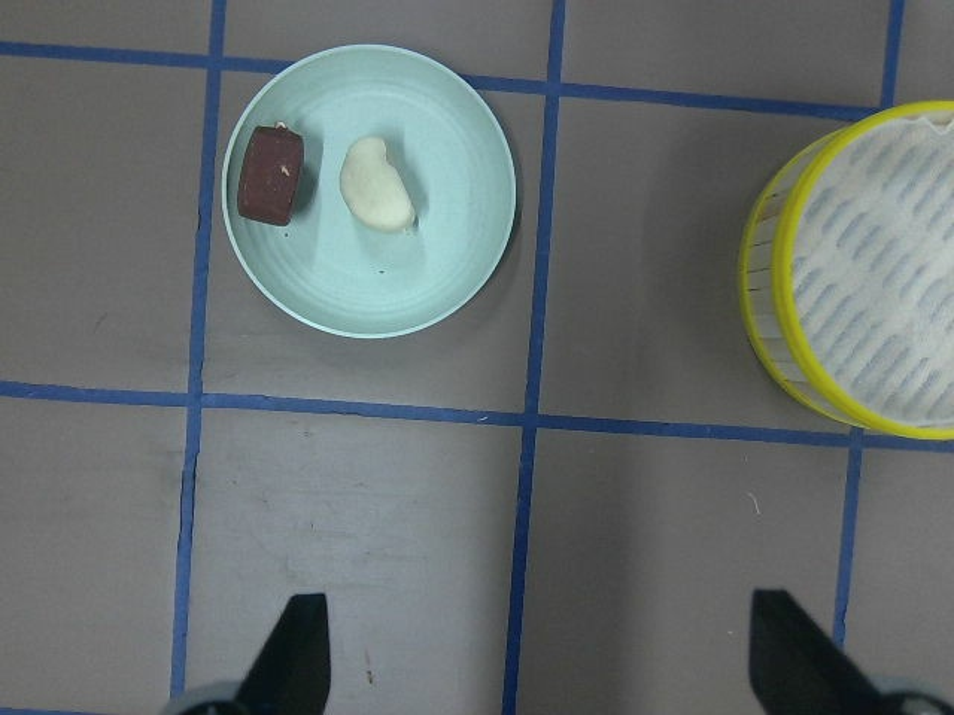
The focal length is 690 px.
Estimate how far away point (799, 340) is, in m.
0.438
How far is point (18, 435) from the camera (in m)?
0.489
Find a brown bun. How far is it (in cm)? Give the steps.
Position in the image: (273, 175)
Endpoints: (260, 220), (280, 126)
Size in the image = √((280 − 260)² + (220 − 126)²) = 96 px
True size ≈ 6.4 cm
Distance from the camera = focal length × true size / size in the image = 690 × 6.4 / 96 = 46.0 cm
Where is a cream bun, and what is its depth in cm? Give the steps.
Position in the image: (377, 185)
Endpoints: (352, 145), (392, 231)
Size in the image = √((392 − 352)² + (231 − 145)²) = 95 px
True size ≈ 6.3 cm
Distance from the camera = focal length × true size / size in the image = 690 × 6.3 / 95 = 45.8 cm
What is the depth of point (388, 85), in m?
0.485
